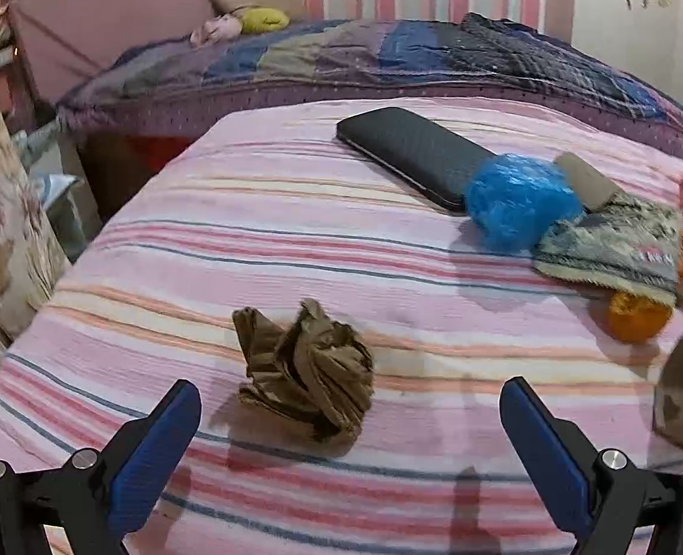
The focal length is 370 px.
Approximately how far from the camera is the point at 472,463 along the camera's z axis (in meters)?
0.12

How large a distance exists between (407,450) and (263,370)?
0.06 metres

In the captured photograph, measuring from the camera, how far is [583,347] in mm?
149

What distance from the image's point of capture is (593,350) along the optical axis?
0.15 meters

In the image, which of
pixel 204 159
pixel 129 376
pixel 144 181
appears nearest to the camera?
pixel 129 376

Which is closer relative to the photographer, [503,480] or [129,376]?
[503,480]

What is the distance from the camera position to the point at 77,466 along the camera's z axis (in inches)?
2.30

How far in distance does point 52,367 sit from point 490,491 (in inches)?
8.32

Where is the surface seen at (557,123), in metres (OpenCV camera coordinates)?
(0.238, -0.171, 0.331)

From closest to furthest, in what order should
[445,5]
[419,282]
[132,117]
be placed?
[419,282]
[132,117]
[445,5]

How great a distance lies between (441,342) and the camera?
0.16 meters

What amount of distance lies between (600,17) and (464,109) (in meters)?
2.07

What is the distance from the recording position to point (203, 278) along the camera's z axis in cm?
19.5

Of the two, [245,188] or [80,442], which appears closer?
[80,442]

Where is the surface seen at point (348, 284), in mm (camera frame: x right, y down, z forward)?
(4, 4, 189)

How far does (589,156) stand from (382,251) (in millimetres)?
258

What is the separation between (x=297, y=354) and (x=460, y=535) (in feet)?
0.28

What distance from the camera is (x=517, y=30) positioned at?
1742 mm

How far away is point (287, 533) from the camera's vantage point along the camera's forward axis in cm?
10.0

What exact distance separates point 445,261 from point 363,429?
108mm

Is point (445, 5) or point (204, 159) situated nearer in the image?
point (204, 159)

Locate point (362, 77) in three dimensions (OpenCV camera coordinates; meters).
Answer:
(0.045, -0.442, 0.729)

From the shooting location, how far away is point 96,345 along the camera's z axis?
0.16 m
